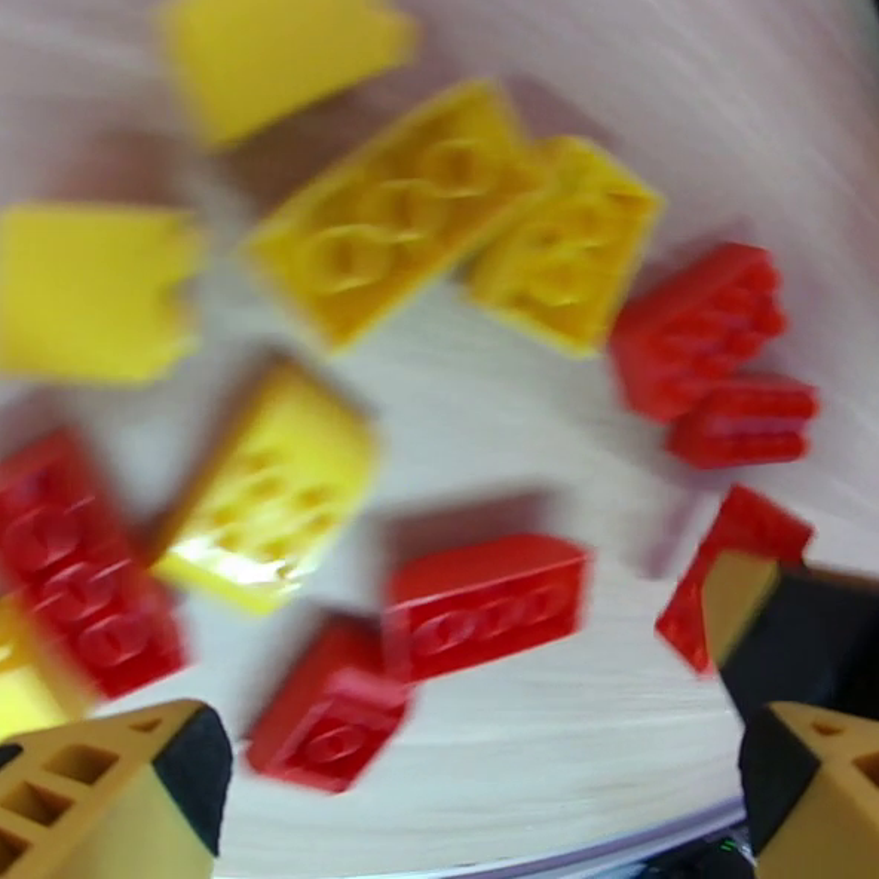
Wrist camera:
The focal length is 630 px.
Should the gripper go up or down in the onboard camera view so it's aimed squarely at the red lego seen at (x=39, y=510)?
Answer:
up
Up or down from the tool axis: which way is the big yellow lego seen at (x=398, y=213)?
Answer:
up
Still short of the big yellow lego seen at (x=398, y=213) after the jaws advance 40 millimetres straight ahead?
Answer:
Yep
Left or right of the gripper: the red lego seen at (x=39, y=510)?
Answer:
left
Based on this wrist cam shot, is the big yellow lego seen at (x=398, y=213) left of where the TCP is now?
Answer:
Yep
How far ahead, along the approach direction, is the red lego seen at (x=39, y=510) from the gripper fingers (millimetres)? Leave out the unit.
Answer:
31
